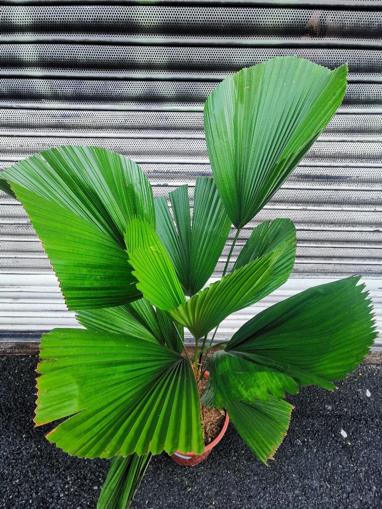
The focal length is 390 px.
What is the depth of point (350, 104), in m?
1.051
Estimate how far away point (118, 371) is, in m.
0.636
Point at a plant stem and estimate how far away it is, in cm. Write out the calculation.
Pixel: (217, 325)
Edge pixels: (201, 375), (238, 228)
Apparent size = sqrt((238 - 201)^2 + (375 - 228)^2) = 152 px
Physical size ≈ 32.9 cm
Distance from the camera = focal length * physical size / apparent size = 390 * 32.9 / 152 = 84.4 cm
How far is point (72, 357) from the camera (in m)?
0.629
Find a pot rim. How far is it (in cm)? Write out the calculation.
Pixel: (215, 440)
Edge pixels: (200, 455), (208, 371)
Apparent size = sqrt((208 - 200)^2 + (455 - 371)^2) = 84 px
Physical size ≈ 23.3 cm
Distance from the camera = focal length * physical size / apparent size = 390 * 23.3 / 84 = 108.2 cm
